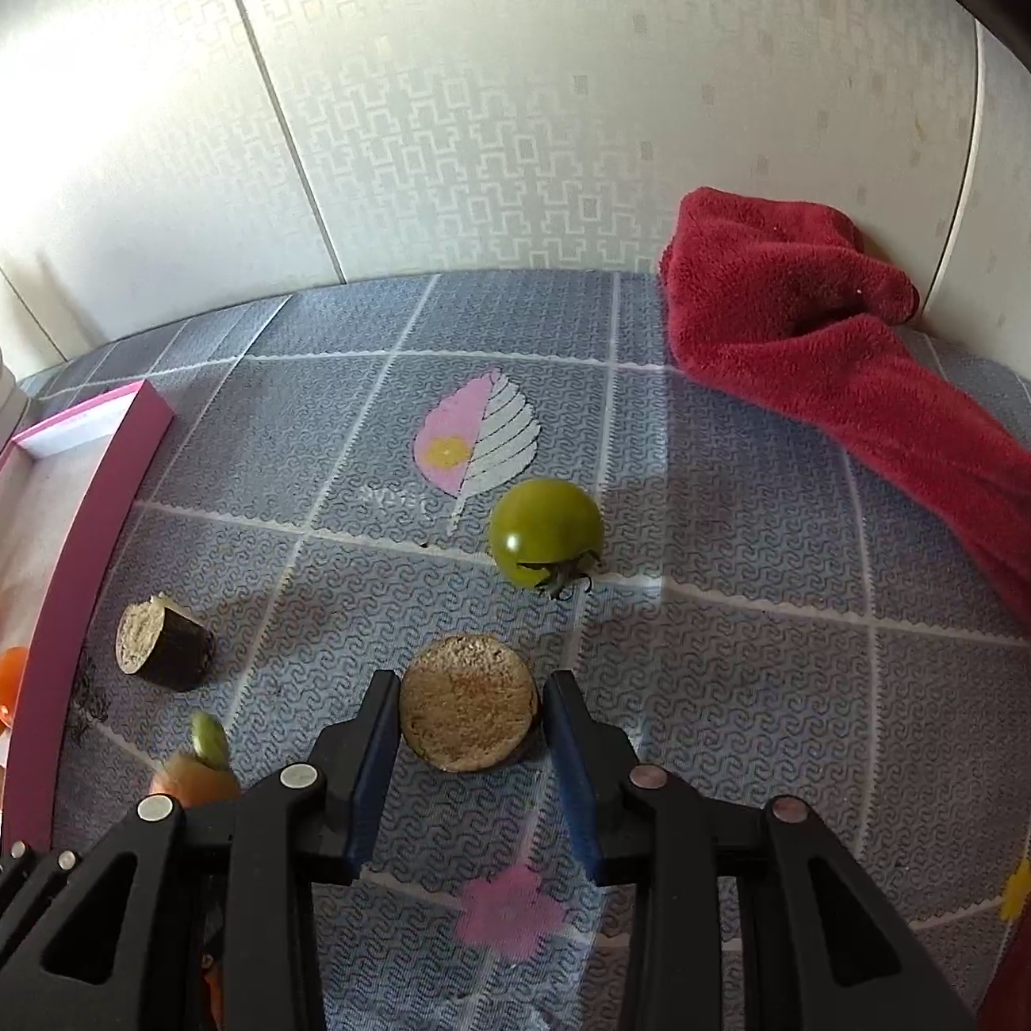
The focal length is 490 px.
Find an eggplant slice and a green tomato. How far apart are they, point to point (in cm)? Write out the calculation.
Eggplant slice: at (469, 703), depth ~ 10.8 cm
Green tomato: at (546, 532), depth ~ 12.8 cm
Gap across the image ~ 4.5 cm
Depth gap = 12.8 - 10.8 = 2.0 cm
Distance = sqrt(gap across the image**2 + depth gap**2) = sqrt(4.5**2 + 2.0**2) = 4.9 cm
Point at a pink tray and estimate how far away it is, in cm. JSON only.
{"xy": [110, 508], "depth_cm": 19.2}
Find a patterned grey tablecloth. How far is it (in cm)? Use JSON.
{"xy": [760, 675], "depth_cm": 12.3}
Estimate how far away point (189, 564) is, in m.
0.181
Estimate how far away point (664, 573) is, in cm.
14.5
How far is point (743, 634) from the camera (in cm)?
13.1
